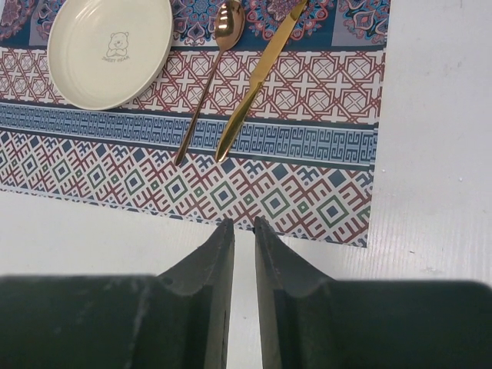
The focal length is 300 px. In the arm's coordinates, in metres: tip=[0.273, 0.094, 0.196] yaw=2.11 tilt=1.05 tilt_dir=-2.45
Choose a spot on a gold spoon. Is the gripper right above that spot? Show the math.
Gold spoon: at (229, 21)
Where the gripper would land: (292, 229)
Offset right in the picture ≈ -0.063 m
Offset up in the picture ≈ 0.245 m
Picture right, in the arm's axes = (cos(yaw), sin(yaw)) = (cos(2.11), sin(2.11)) = (-0.513, 0.858)
Picture up, in the arm's axes = (-sin(yaw), cos(yaw)) = (-0.858, -0.513)
Move = offset right * picture right + offset up * picture up = -0.063 * (-0.513, 0.858) + 0.245 * (-0.858, -0.513) = (-0.178, -0.180) m
Goal = tip + move = (0.273, 0.094) + (-0.178, -0.180) = (0.095, -0.086) m
Length of the move = sqrt((-0.178)^2 + (-0.180)^2) = 0.253 m
Lined up (within 0.02 m)? 0.253 >= 0.02, so no
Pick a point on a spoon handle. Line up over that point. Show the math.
Spoon handle: at (187, 140)
Where the gripper would land: (292, 229)
Offset right in the picture ≈ -0.127 m
Offset up in the picture ≈ 0.112 m
Picture right, in the arm's axes = (cos(yaw), sin(yaw)) = (cos(2.11), sin(2.11)) = (-0.513, 0.858)
Picture up, in the arm's axes = (-sin(yaw), cos(yaw)) = (-0.858, -0.513)
Move = offset right * picture right + offset up * picture up = -0.127 * (-0.513, 0.858) + 0.112 * (-0.858, -0.513) = (-0.031, -0.166) m
Goal = tip + move = (0.273, 0.094) + (-0.031, -0.166) = (0.242, -0.072) m
Length of the move = sqrt((-0.031)^2 + (-0.166)^2) = 0.169 m
Already lined up (within 0.02 m)? 0.169 >= 0.02, so no
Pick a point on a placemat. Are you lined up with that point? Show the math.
Placemat: at (297, 167)
Where the gripper would land: (292, 229)
Offset right in the picture ≈ 0.009 m
Offset up in the picture ≈ 0.068 m
Picture right, in the arm's axes = (cos(yaw), sin(yaw)) = (cos(2.11), sin(2.11)) = (-0.513, 0.858)
Picture up, in the arm's axes = (-sin(yaw), cos(yaw)) = (-0.858, -0.513)
Move = offset right * picture right + offset up * picture up = 0.009 * (-0.513, 0.858) + 0.068 * (-0.858, -0.513) = (-0.063, -0.027) m
Goal = tip + move = (0.273, 0.094) + (-0.063, -0.027) = (0.210, 0.067) m
Length of the move = sqrt((-0.063)^2 + (-0.027)^2) = 0.069 m
Lined up (within 0.02 m)? 0.069 >= 0.02, so no
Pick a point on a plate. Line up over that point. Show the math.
Plate: at (108, 45)
Where the gripper would land: (292, 229)
Offset right in the picture ≈ -0.249 m
Offset up in the picture ≈ 0.260 m
Picture right, in the arm's axes = (cos(yaw), sin(yaw)) = (cos(2.11), sin(2.11)) = (-0.513, 0.858)
Picture up, in the arm's axes = (-sin(yaw), cos(yaw)) = (-0.858, -0.513)
Move = offset right * picture right + offset up * picture up = -0.249 * (-0.513, 0.858) + 0.260 * (-0.858, -0.513) = (-0.095, -0.347) m
Goal = tip + move = (0.273, 0.094) + (-0.095, -0.347) = (0.178, -0.253) m
Length of the move = sqrt((-0.095)^2 + (-0.347)^2) = 0.360 m
Already lined up (within 0.02 m)? 0.360 >= 0.02, so no
